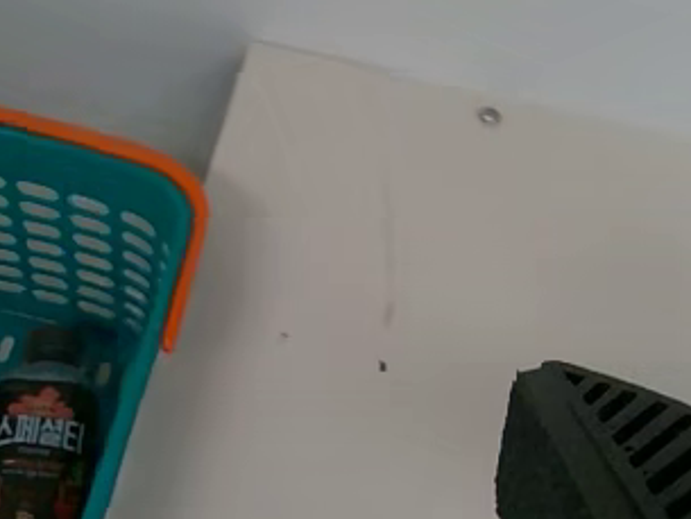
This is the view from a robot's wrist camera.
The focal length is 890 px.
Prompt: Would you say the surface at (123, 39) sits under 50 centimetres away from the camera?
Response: no

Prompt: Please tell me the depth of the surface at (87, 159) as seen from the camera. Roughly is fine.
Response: 50 centimetres

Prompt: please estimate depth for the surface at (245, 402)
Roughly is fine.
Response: 48 centimetres

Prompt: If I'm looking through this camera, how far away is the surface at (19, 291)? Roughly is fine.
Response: 61 centimetres

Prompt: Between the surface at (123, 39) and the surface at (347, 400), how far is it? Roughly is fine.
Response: 32 centimetres

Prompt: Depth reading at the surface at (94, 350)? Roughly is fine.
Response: 63 centimetres

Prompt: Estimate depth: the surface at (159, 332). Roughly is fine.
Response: 42 centimetres

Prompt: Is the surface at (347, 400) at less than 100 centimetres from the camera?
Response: yes

